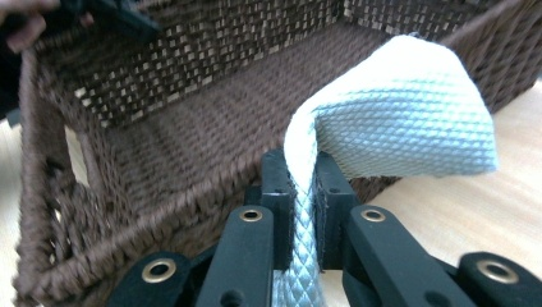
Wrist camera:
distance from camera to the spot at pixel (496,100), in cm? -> 23.3 cm
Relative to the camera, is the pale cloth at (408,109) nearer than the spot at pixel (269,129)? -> yes
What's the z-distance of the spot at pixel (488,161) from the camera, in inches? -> 3.6 in
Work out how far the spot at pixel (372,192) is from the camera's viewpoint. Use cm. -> 21.1 cm
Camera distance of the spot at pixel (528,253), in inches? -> 6.9 in
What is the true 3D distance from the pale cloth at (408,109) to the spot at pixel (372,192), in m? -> 0.134 m
